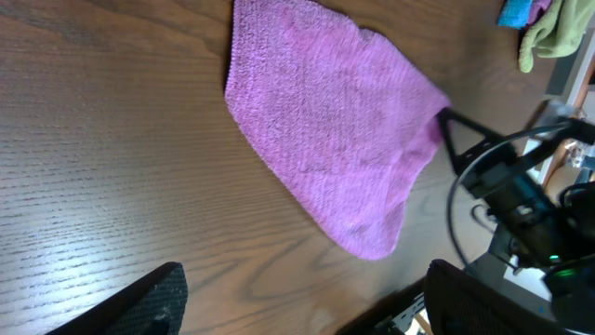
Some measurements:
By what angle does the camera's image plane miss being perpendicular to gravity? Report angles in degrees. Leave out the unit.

44

